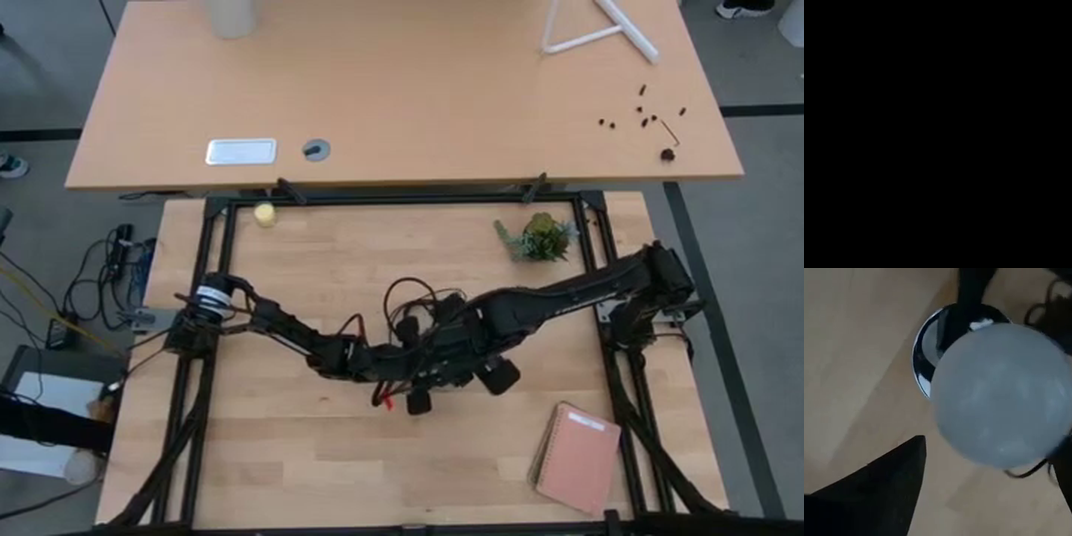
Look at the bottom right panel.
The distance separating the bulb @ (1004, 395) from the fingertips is 3 centimeters.
